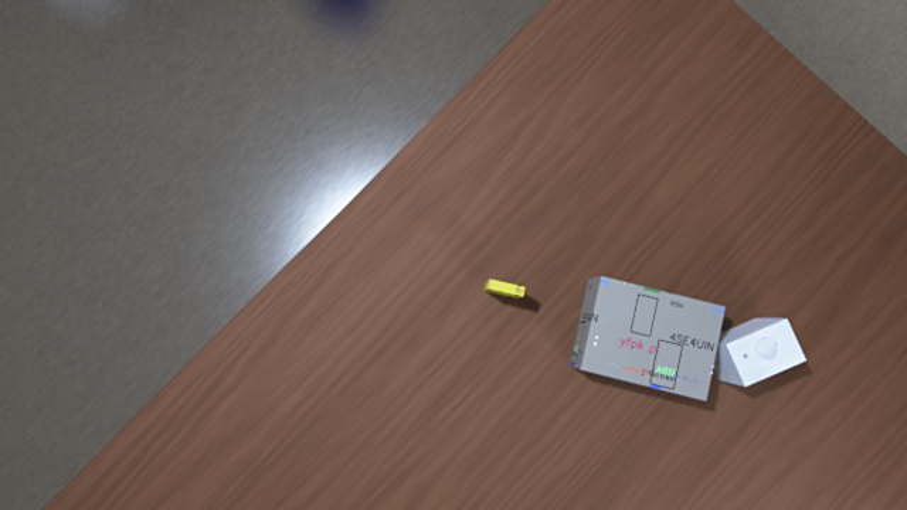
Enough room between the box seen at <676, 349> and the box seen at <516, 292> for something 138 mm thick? No
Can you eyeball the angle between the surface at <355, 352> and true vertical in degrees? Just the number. 90
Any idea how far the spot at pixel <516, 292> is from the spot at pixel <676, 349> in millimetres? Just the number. 212
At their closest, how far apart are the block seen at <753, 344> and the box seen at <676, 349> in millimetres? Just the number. 8
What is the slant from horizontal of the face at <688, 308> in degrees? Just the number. 0
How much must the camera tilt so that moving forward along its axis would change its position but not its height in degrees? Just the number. 85
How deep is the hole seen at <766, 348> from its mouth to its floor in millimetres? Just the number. 3
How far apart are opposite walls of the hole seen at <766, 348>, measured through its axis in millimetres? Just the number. 28
